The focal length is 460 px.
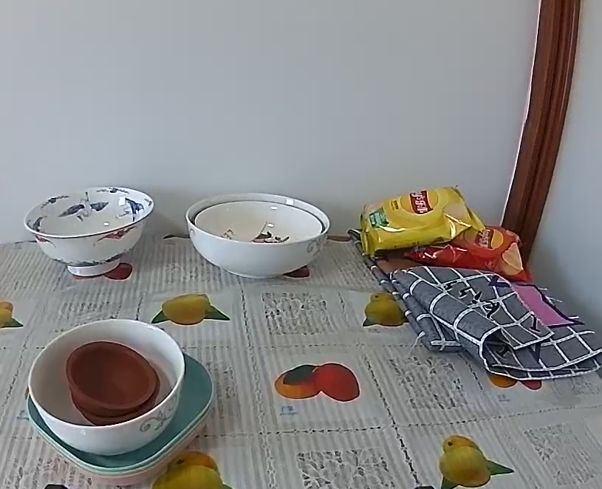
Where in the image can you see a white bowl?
[107,417]

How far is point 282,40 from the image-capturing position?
65.5 centimetres

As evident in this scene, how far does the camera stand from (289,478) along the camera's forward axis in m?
0.324

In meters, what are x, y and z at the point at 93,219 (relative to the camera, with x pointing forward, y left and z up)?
(0.643, 0.309, 0.050)

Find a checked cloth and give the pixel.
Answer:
(506,321)

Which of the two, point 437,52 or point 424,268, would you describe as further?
point 437,52

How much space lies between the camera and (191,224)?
61.8 cm

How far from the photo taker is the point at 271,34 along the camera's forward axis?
25.52 inches

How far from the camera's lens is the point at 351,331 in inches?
20.62

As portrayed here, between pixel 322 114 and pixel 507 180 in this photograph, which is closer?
pixel 322 114

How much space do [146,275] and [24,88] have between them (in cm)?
36.1

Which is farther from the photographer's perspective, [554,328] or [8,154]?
[8,154]

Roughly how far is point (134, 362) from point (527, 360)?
0.441 m

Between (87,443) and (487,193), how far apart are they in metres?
0.812

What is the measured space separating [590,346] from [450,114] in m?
0.450

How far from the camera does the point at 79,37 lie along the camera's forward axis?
1.886 feet

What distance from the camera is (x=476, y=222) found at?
2.121ft

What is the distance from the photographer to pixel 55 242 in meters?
0.504

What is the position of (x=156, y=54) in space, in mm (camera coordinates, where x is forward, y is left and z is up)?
(617, 199, 296)
